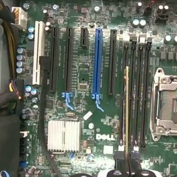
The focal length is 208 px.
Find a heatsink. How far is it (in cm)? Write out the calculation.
Location: (64, 136)
Edges: (48, 134), (80, 136)
Apparent span = sqrt((80 - 48)^2 + (136 - 134)^2) = 32 px
Actual span: about 4.6 cm
Depth = focal length * actual span / apparent span = 208 * 4.6 / 32 = 29.9 cm
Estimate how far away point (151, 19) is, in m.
0.290
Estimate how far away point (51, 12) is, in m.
0.291
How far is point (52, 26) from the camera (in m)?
0.287
